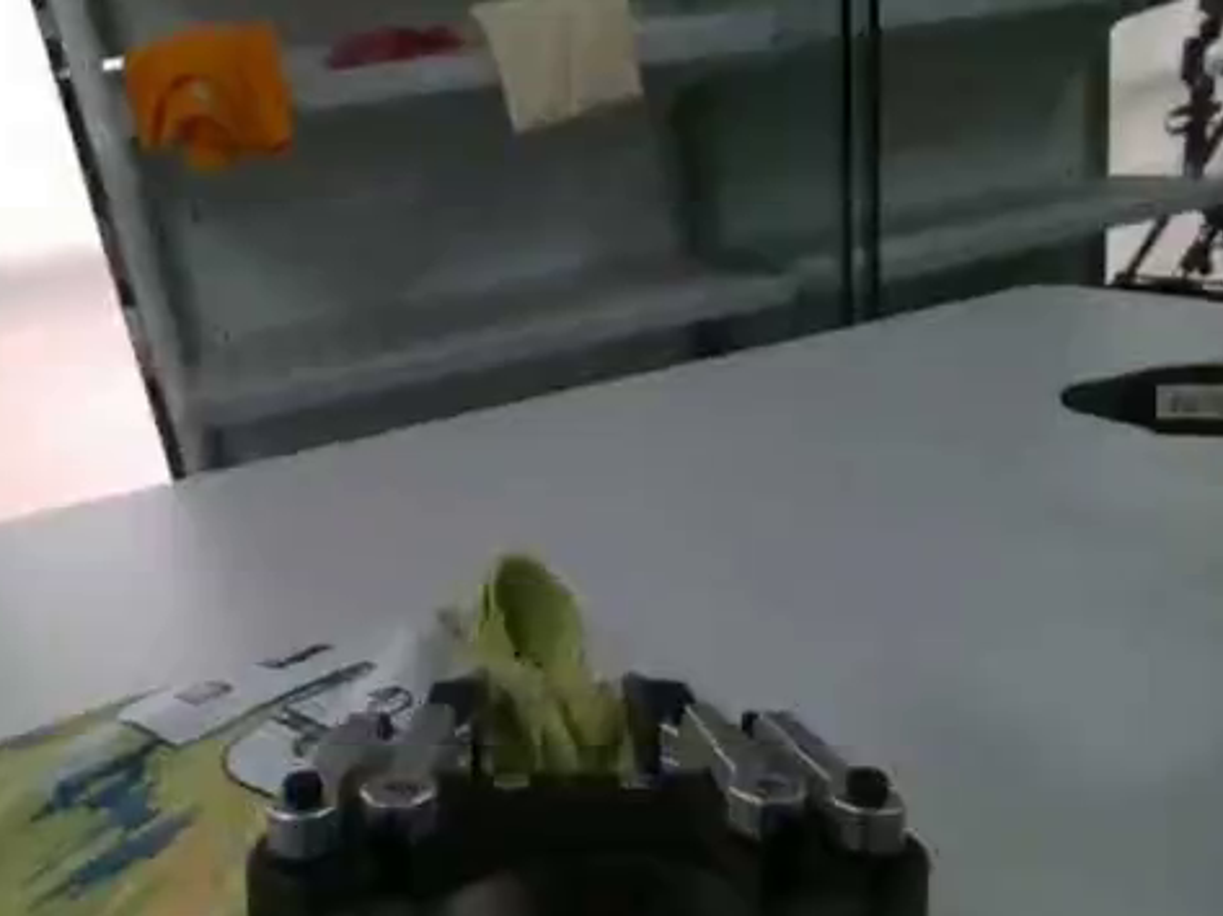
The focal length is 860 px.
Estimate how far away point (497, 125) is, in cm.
145.0
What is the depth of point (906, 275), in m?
1.334
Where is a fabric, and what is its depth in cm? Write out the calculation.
Pixel: (208, 94)
Endpoints: (131, 114), (285, 80)
Apparent size = √((285 − 131)² + (114 − 80)²) = 158 px
Actual size ≈ 18.4 cm
Distance = focal length × actual size ÷ apparent size = 860 × 18.4 ÷ 158 = 100.2 cm
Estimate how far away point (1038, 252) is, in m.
1.725
